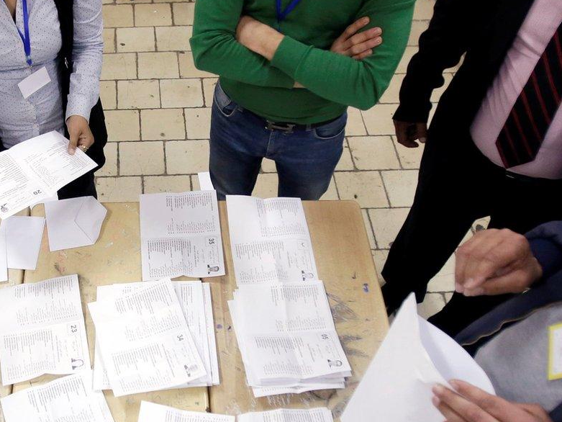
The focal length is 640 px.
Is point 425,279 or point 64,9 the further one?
point 425,279

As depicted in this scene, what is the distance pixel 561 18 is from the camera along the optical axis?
2021mm

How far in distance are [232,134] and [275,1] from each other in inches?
22.4

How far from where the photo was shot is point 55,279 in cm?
190

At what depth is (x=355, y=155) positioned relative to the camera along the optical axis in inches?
156

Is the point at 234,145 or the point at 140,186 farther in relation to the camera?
the point at 140,186

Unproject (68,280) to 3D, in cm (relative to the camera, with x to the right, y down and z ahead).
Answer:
(-66, 22, 190)

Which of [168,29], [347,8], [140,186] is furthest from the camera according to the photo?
[168,29]

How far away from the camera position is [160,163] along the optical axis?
12.0 ft

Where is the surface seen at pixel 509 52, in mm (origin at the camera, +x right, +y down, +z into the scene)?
(635, -462, 2145)

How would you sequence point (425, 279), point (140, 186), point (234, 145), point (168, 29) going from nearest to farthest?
point (234, 145) < point (425, 279) < point (140, 186) < point (168, 29)

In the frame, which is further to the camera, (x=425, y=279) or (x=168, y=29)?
(x=168, y=29)

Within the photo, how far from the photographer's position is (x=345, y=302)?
6.62ft

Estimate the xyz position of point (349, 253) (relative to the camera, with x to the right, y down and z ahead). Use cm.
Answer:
(20, 14, 216)

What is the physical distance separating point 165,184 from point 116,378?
6.45 feet

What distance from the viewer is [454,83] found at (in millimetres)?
2325

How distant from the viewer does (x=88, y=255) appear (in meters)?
1.99

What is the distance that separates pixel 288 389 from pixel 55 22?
1.38m

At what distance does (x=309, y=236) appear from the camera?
2171 millimetres

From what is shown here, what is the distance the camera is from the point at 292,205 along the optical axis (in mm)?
2228

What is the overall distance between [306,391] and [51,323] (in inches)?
29.7

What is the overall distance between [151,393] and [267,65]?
1033 millimetres

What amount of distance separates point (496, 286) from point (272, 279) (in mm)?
601
